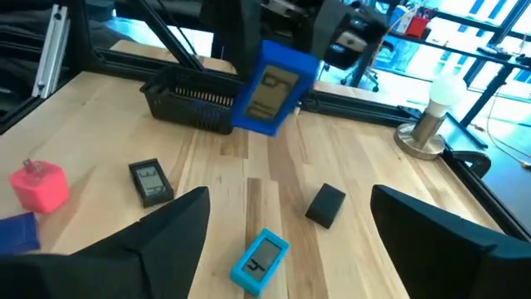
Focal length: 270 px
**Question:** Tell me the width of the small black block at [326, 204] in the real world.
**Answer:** 3.5 cm

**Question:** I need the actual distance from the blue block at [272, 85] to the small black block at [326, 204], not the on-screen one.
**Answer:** 24.3 cm

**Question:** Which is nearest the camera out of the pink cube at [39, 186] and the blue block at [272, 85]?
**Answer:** the blue block

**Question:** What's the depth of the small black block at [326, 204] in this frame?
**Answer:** 35.5 cm

